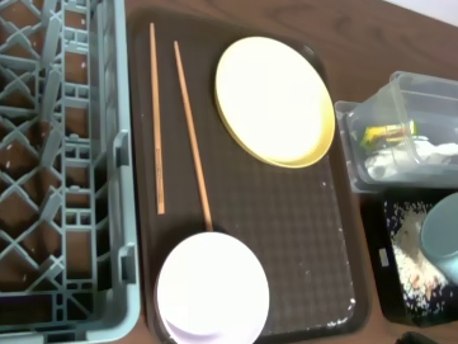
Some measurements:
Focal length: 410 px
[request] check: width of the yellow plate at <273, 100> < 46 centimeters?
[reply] Yes.
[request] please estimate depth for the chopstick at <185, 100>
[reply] 49 centimeters.
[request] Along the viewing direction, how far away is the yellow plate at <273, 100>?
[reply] 55 centimeters.
